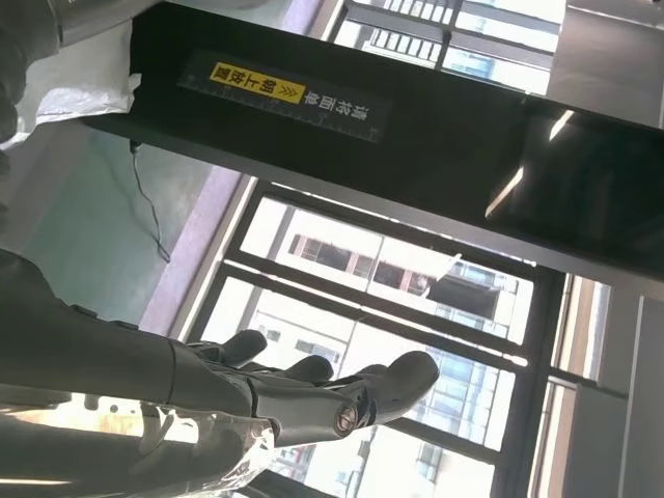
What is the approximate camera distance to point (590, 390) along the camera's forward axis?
7.513 ft

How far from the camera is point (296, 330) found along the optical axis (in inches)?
105.86

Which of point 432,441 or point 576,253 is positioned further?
point 432,441

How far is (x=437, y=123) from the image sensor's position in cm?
38.5

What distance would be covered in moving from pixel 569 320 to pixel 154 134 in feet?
8.653

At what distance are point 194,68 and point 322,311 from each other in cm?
236.8

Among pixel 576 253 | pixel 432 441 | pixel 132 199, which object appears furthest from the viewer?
pixel 432 441

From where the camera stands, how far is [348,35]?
10.398ft

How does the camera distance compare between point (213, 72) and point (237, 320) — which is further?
point (237, 320)

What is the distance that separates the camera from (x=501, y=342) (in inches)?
100.17

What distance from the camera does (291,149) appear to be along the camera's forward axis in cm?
38.0

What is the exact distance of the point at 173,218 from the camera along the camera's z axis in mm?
726

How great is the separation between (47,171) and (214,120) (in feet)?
0.545

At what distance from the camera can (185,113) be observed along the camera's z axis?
1.298ft

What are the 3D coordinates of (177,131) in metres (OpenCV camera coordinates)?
(-0.137, -0.104, 0.391)

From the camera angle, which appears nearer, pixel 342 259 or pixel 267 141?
pixel 267 141

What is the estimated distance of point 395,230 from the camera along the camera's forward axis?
2.867 metres

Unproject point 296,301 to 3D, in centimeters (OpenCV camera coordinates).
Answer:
(-22.3, 32.3, 275.0)

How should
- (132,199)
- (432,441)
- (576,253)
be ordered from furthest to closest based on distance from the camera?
(432,441), (132,199), (576,253)

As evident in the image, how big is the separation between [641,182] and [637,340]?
2373mm

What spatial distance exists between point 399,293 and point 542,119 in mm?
2370

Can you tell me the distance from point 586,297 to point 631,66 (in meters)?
1.384

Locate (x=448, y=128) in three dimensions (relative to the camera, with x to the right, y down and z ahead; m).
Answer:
(0.099, -0.103, 0.383)
